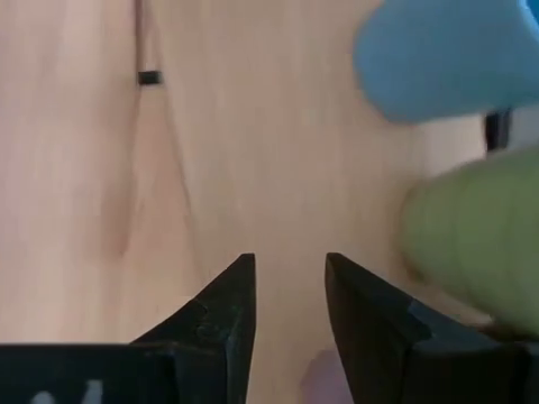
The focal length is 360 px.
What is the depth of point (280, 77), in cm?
19.5
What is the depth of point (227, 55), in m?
0.185
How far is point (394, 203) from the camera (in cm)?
21.9
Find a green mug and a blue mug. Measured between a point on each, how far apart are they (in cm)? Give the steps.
Green mug: pixel (513, 220), depth ≈ 13.6 cm
Blue mug: pixel (458, 56), depth ≈ 14.5 cm
Difference across the image ≈ 6.8 cm
Depth difference = 14.5 − 13.6 = 0.9 cm
Total distance = √(difference across the image² + depth difference²) = √(6.8² + 0.9²) = 6.9 cm
